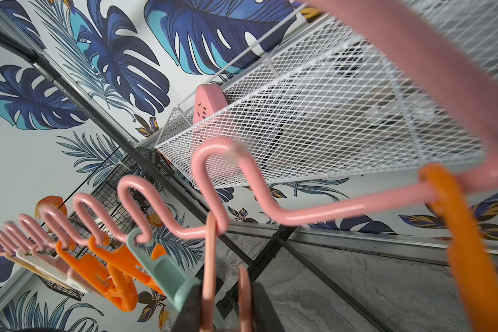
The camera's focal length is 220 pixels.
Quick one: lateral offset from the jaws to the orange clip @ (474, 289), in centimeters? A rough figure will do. 6 cm to the right
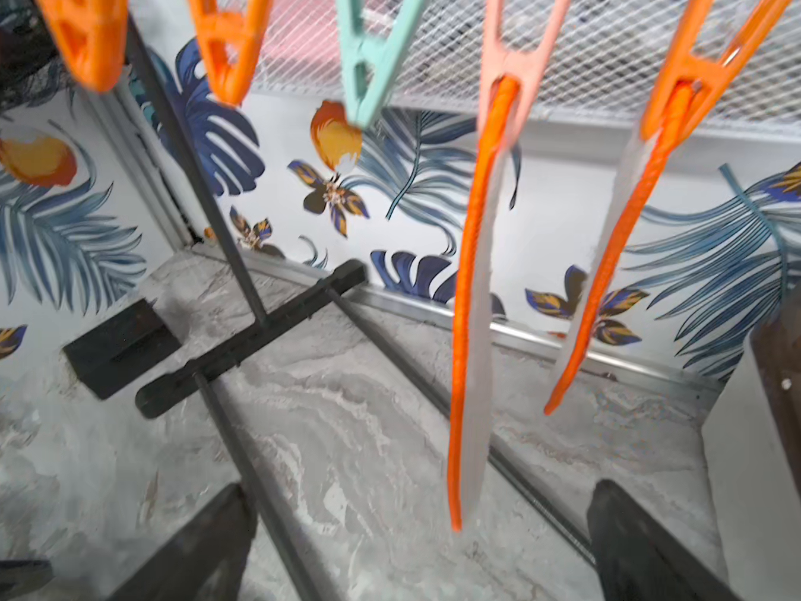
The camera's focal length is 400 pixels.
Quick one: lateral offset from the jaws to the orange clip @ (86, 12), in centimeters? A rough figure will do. 10 cm to the left
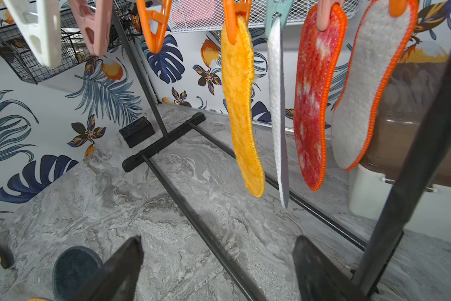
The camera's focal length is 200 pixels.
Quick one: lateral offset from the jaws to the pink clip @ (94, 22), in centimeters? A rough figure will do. 9 cm to the left
